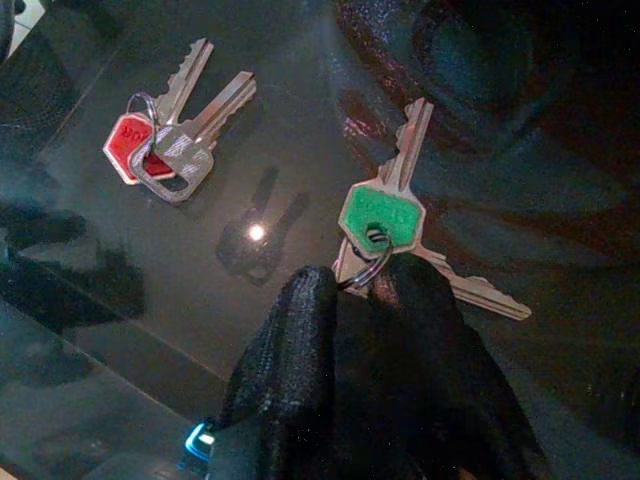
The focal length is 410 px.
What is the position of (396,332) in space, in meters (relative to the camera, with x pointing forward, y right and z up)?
(0.076, 0.015, -0.018)

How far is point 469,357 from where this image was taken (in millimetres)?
68

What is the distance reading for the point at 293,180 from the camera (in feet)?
0.433

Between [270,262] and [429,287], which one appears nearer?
[429,287]

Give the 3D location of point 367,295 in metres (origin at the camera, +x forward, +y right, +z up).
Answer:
(0.099, 0.012, -0.015)

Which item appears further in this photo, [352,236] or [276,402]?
[352,236]

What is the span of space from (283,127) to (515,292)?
0.089m

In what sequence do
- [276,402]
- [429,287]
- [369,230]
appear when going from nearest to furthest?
1. [276,402]
2. [429,287]
3. [369,230]

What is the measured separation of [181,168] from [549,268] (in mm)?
112

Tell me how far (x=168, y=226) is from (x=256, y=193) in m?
0.030

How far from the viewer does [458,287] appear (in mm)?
106

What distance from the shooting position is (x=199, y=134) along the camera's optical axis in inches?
4.85

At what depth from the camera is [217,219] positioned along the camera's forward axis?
0.130 meters

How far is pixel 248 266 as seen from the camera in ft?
0.413

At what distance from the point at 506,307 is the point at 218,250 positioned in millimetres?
86

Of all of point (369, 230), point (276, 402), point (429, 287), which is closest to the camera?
point (276, 402)

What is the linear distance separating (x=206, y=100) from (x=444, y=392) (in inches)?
4.70

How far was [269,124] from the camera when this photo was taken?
13.7 cm

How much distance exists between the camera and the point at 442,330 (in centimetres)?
7.1

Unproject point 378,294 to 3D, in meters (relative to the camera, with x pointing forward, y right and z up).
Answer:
(0.090, 0.013, -0.013)

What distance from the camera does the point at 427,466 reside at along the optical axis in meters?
0.063

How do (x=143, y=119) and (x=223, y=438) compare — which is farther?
(x=143, y=119)

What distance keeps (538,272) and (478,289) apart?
0.025 meters
